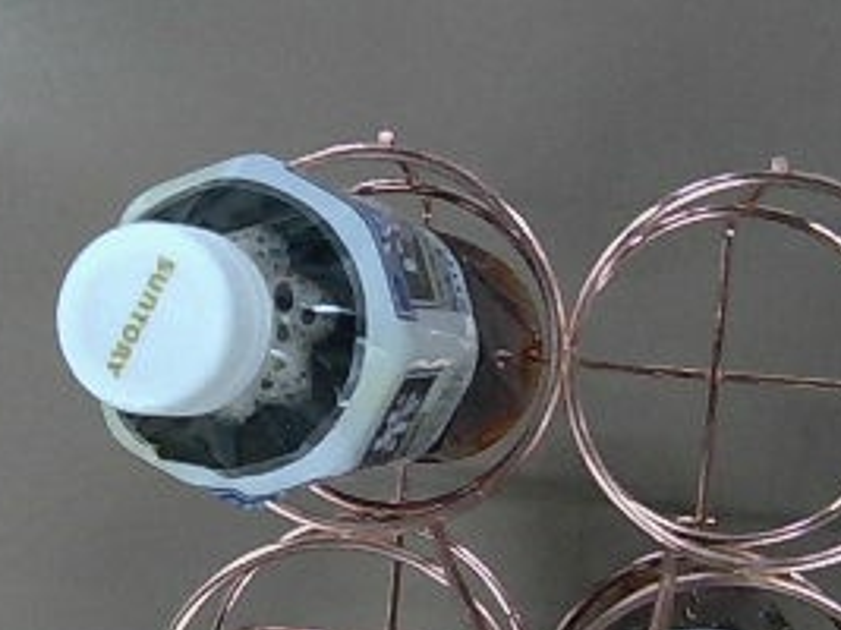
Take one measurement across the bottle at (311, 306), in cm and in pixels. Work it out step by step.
True size ≈ 6.3 cm
Endpoints: (230, 497), (358, 198)
Apparent size = √((358 - 230)² + (497 - 198)²) = 325 px
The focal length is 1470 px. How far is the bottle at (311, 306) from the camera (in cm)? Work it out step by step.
Depth = focal length · true size / apparent size = 1470 · 6.3 / 325 = 28.5 cm
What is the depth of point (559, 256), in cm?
49.4
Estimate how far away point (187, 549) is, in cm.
50.6
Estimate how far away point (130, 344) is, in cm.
25.3
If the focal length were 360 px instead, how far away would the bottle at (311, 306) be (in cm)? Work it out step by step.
Depth = focal length · true size / apparent size = 360 · 6.3 / 325 = 7.0 cm
